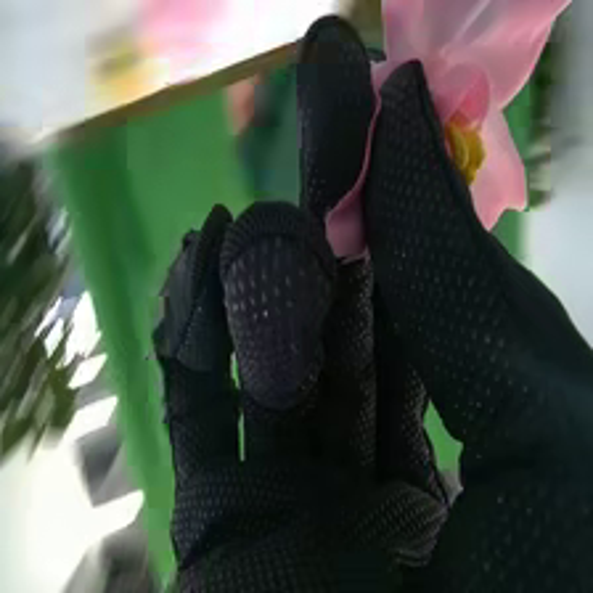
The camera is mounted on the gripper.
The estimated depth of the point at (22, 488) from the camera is 231.3 cm.
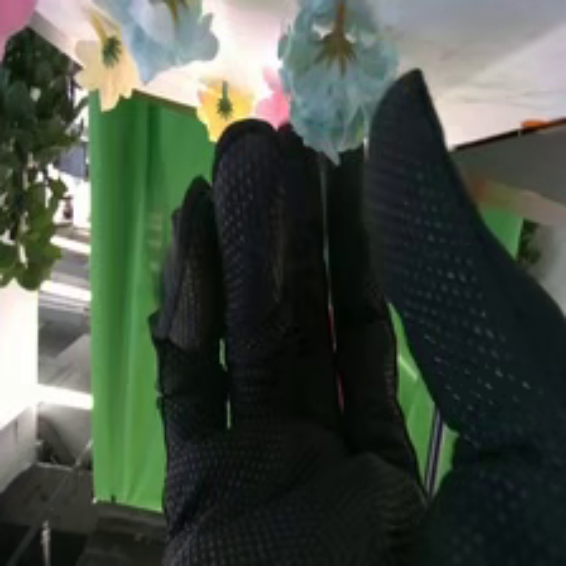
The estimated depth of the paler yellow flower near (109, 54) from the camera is 17.4 cm.
